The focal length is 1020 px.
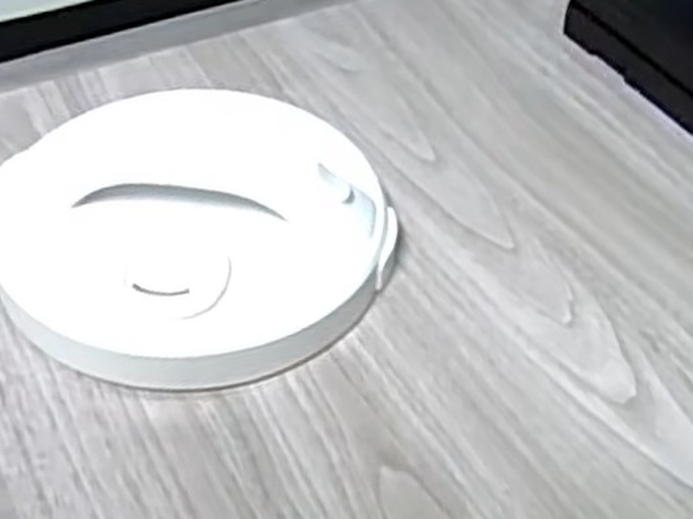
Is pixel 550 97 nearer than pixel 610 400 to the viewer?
No

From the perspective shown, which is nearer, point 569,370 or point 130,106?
point 569,370

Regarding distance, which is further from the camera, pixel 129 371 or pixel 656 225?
pixel 656 225

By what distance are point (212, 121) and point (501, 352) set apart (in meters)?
0.201

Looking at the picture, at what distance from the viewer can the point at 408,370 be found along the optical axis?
494 millimetres

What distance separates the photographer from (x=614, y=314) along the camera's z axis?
51.9cm

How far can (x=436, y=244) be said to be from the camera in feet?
1.813

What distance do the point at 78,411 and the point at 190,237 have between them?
96 millimetres

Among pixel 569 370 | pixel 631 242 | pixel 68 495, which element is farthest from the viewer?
pixel 631 242

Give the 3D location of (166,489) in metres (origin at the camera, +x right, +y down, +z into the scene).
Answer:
(-0.079, 0.101, 0.448)

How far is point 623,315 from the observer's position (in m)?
0.518

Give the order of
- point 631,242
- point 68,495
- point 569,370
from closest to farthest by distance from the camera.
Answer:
point 68,495 → point 569,370 → point 631,242

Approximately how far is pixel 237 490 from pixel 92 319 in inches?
4.08

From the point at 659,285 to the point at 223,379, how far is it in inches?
9.18

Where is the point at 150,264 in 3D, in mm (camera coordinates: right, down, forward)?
(-93, 2, 487)

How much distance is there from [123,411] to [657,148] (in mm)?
359

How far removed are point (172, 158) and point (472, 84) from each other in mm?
220

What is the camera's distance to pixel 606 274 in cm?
53.7

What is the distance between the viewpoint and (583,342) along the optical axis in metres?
0.506

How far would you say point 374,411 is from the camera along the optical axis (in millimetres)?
477

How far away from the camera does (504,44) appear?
68.9 centimetres

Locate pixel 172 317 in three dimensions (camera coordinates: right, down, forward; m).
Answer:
(-0.080, 0.027, 0.472)

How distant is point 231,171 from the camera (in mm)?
513
